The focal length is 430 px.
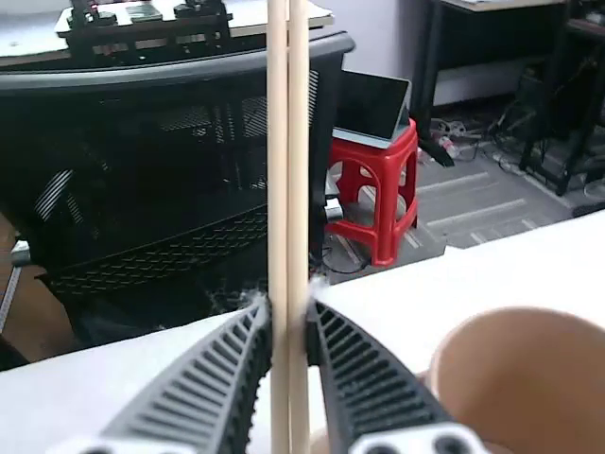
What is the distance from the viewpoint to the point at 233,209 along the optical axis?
2.063ft

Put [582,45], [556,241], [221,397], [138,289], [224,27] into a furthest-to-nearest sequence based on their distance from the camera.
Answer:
[582,45], [224,27], [138,289], [556,241], [221,397]

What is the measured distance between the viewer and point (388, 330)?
14.73 inches

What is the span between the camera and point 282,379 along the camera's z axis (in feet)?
0.442

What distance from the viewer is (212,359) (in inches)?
3.99

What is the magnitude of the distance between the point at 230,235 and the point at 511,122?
2.006 metres

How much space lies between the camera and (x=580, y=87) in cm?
184.4

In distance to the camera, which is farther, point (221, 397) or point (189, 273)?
point (189, 273)

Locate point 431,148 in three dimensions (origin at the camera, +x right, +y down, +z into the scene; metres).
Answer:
(0.641, -0.399, 2.141)

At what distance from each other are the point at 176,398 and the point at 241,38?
1.339m

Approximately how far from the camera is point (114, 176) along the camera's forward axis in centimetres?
53.7

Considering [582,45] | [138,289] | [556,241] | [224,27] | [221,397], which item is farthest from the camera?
[582,45]

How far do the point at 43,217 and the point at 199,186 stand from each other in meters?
0.208

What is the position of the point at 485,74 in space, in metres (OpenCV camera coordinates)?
(0.975, -0.828, 2.300)

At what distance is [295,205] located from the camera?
0.433 ft

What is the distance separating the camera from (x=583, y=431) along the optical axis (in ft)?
0.567

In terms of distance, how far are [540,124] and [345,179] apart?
97.9 cm

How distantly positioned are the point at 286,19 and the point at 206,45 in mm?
1162

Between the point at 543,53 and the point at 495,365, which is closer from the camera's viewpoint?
the point at 495,365

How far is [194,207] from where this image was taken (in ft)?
1.990

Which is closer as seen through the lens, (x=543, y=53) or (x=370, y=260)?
(x=370, y=260)

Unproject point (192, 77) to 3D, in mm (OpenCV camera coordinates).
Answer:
(-116, -159, 448)

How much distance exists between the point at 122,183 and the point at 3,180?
0.131 metres
